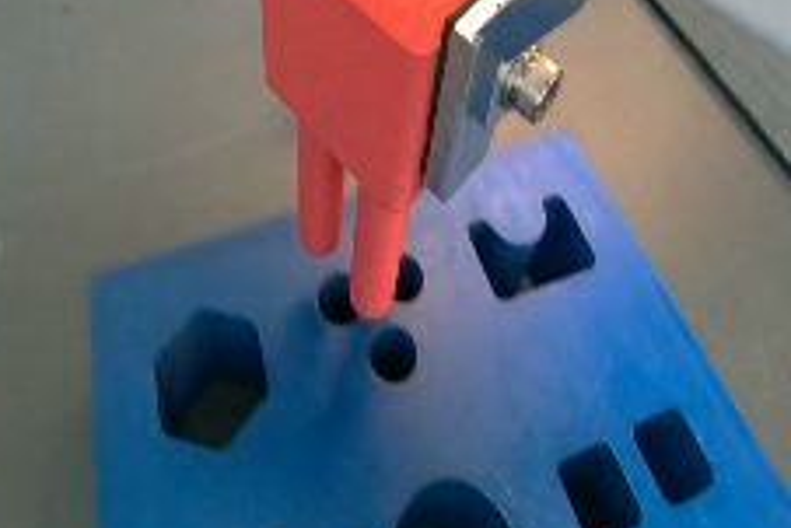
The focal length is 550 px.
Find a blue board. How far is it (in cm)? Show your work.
Location: (530, 396)
Edges: (96, 384), (719, 384)
Size in pixels = 719 - 96 = 623 px
True size ≈ 23.6 cm
Depth = focal length * true size / size in pixels = 550 * 23.6 / 623 = 20.8 cm
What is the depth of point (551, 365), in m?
0.21
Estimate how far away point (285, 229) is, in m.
0.23
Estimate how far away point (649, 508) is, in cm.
18.7
